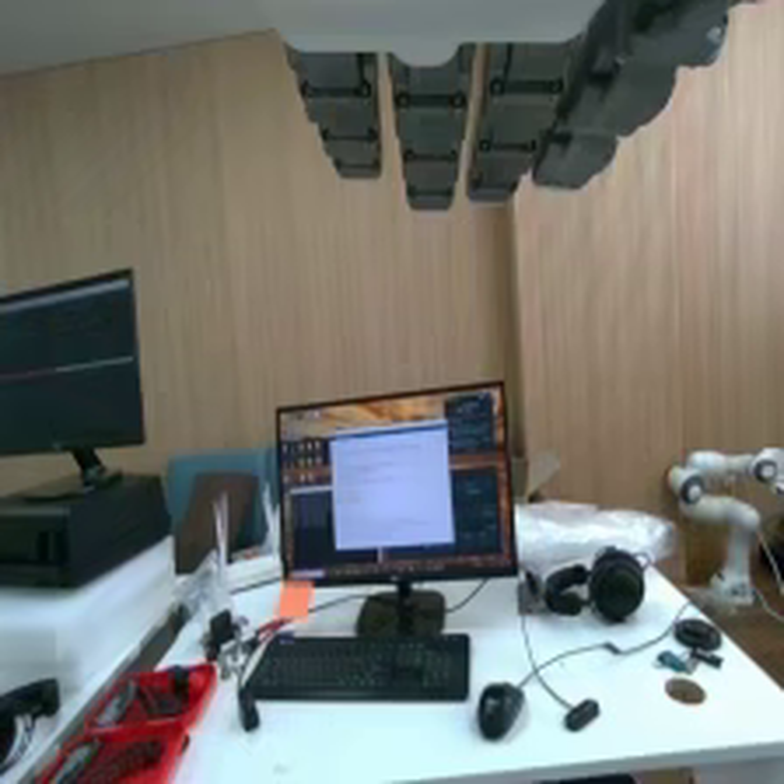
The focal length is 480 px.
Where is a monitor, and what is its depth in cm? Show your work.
Position in the image: (400, 491)
Endpoints: (281, 503), (508, 487)
Size in the image = √((508 − 281)² + (503 − 487)²) = 228 px
True size ≈ 51.7 cm
Depth = focal length × true size / size in the image = 480 × 51.7 / 228 = 108.8 cm
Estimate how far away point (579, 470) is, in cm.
251.5
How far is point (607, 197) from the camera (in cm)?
246.7
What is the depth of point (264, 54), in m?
2.707
